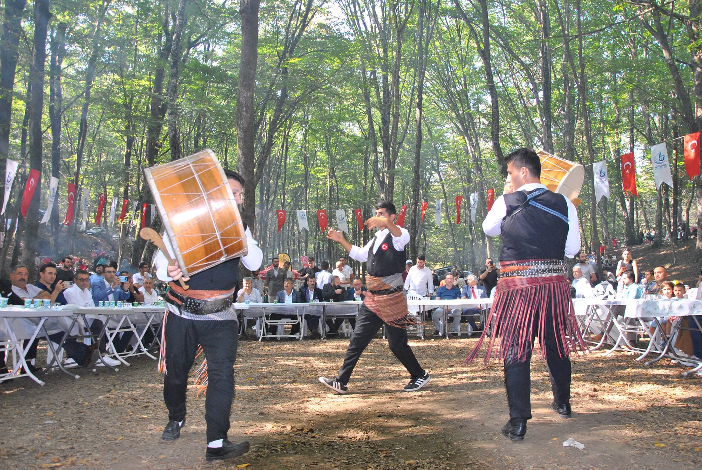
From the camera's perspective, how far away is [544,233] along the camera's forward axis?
3.70 meters

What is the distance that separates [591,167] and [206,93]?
13.3m

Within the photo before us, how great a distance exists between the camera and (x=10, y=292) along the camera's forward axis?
709 cm

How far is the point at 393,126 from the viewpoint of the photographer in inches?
781

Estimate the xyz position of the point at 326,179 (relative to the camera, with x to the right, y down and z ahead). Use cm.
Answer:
(-170, -377, 3562)

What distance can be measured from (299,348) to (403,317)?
4683 millimetres

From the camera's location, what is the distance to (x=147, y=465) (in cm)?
327

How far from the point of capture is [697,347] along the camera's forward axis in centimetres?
659

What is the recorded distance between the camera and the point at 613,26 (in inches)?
639

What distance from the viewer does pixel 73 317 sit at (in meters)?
6.55

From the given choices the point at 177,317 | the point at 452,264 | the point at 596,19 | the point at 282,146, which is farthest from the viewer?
the point at 452,264

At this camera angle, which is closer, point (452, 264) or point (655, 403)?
point (655, 403)

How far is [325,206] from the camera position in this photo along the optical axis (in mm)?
35625

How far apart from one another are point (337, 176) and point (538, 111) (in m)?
15.0

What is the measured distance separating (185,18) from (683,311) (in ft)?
48.6

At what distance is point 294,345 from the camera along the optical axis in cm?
996

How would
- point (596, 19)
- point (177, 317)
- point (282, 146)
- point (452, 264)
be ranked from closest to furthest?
point (177, 317), point (596, 19), point (282, 146), point (452, 264)

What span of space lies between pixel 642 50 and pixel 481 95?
20.6 ft

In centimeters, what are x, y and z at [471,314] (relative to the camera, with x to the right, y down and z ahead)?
(258, 171, 1118)

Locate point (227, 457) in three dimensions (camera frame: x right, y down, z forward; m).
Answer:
(-0.79, 1.42, 3.34)

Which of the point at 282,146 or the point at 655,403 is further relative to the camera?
the point at 282,146

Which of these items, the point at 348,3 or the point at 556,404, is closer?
the point at 556,404

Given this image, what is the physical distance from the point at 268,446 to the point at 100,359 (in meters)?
4.31
